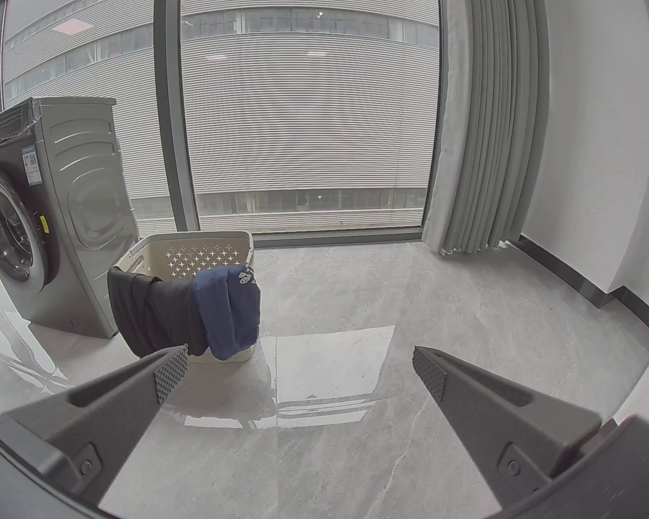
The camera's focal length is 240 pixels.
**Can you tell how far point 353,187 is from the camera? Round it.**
1.38 metres

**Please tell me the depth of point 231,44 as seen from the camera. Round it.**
0.85 metres

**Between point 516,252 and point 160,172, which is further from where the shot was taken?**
Point 516,252

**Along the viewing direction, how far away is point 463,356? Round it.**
0.77 metres

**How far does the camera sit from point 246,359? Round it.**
0.73 metres

